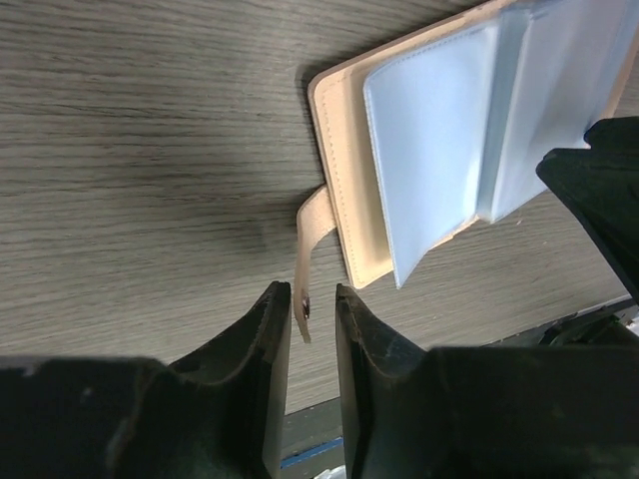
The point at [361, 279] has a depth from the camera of 182 millimetres.
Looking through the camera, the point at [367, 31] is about 119 millimetres away.
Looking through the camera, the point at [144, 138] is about 107 millimetres away.
